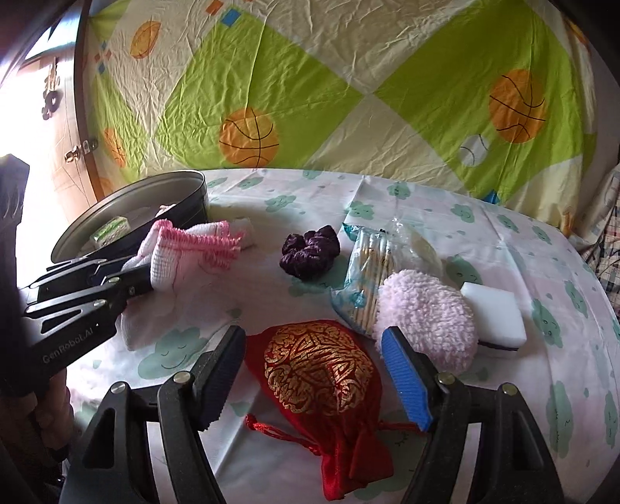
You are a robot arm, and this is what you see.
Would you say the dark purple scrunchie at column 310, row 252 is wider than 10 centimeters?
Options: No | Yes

No

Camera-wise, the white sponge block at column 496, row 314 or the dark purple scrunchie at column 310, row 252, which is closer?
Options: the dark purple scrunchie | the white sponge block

the white sponge block

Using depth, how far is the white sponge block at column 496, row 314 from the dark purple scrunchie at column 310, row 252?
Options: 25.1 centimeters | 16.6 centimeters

16.6 centimeters

